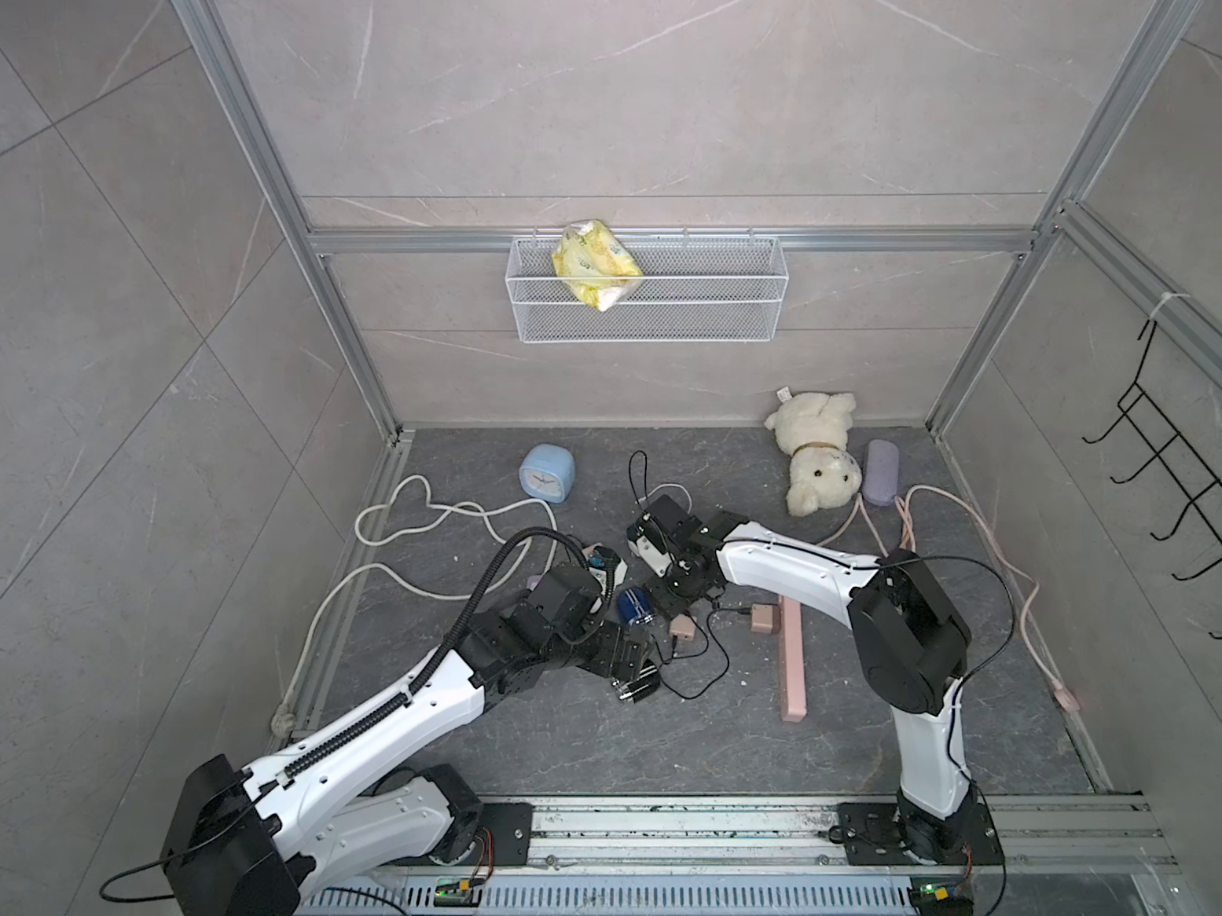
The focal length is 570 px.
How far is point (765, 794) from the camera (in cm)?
79.0
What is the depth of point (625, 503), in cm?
110.0
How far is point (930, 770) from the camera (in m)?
0.600
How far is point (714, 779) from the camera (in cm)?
79.8
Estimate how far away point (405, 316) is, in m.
1.066
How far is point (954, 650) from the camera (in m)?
0.536
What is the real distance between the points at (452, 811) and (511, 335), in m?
0.683
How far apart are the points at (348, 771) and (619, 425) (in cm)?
89.4
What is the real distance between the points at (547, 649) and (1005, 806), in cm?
68.5
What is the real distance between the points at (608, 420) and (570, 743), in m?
0.671
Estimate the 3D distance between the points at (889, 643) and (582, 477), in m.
0.738
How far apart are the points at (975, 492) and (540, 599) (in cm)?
99.8
